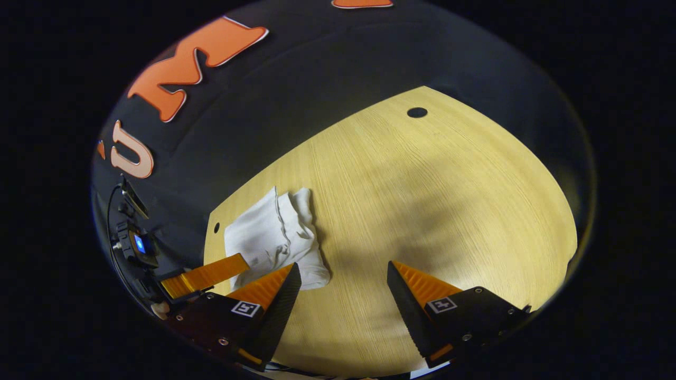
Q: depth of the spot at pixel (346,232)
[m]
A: 0.282 meters
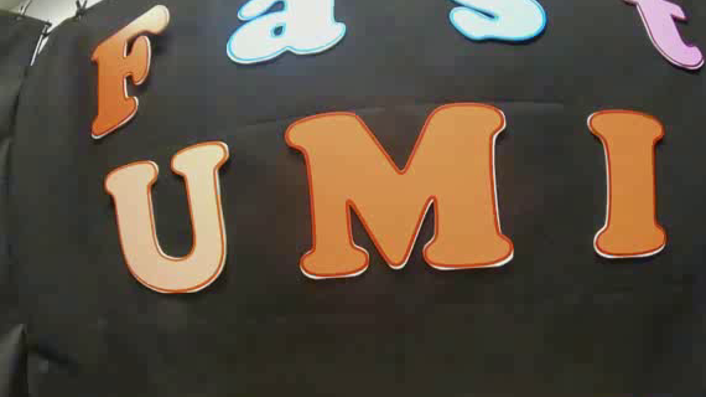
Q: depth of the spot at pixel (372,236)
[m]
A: 0.627 meters
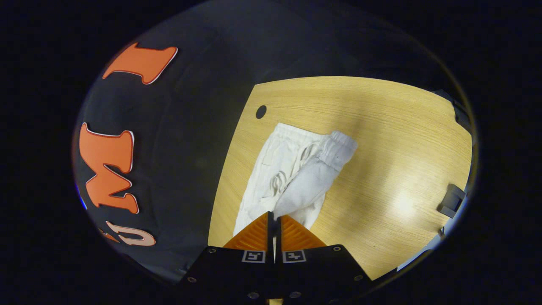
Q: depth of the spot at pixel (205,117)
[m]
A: 0.418 meters
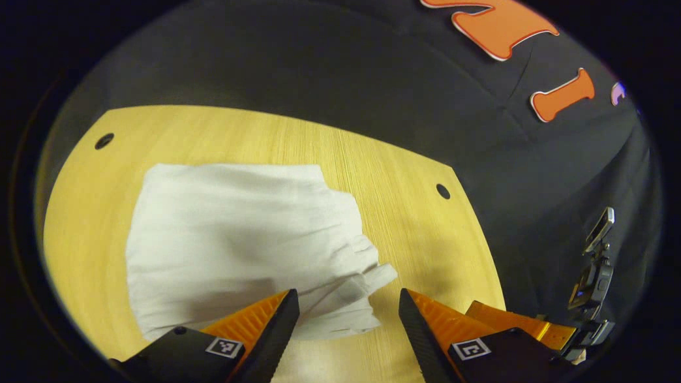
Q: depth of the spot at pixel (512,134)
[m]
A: 0.443 meters
